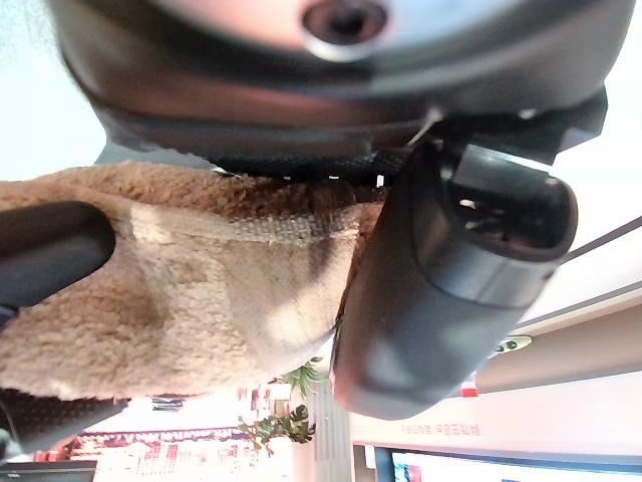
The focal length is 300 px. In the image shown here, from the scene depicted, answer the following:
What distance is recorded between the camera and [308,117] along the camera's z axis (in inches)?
2.06

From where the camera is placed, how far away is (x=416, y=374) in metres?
0.073

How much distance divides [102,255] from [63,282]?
0.011 m

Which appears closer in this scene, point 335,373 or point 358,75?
point 358,75

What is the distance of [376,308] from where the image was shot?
0.230 feet

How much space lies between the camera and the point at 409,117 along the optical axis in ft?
0.173

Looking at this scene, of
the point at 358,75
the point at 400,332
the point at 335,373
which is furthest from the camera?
the point at 335,373

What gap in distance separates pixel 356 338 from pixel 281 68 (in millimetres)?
63

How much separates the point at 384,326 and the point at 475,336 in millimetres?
19

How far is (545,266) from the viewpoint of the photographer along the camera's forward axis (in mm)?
49

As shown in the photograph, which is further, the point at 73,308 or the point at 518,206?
the point at 73,308

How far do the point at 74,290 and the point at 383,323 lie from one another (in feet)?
0.323

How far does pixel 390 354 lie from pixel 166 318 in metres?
0.069

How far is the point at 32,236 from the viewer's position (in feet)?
0.231

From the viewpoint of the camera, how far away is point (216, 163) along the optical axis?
7.5 centimetres

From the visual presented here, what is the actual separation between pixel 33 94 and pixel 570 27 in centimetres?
39.3

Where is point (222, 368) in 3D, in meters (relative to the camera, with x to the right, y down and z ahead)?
(-0.035, 0.035, 0.094)

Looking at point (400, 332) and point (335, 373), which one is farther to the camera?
point (335, 373)

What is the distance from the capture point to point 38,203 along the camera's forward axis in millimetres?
90

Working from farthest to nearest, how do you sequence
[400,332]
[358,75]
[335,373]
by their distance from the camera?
[335,373] > [400,332] > [358,75]

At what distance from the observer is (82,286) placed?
0.096 metres

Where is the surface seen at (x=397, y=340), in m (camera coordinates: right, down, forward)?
(0.014, 0.020, 0.069)

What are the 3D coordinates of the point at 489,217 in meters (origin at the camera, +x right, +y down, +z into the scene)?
(0.030, -0.007, 0.059)
